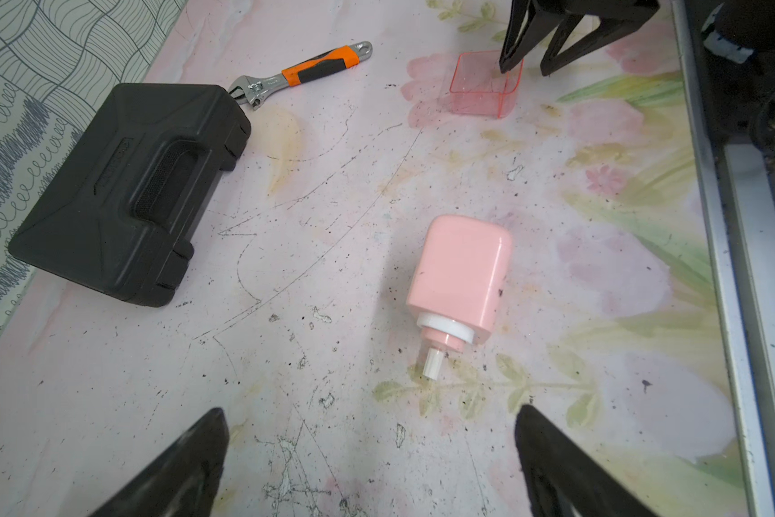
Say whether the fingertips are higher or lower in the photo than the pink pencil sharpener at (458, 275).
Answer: In the photo, the fingertips appear lower than the pink pencil sharpener at (458, 275).
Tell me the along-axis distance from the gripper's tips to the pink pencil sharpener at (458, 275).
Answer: The pink pencil sharpener at (458, 275): 9.3 cm.
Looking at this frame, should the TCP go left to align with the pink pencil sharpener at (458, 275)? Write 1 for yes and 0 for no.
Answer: 0
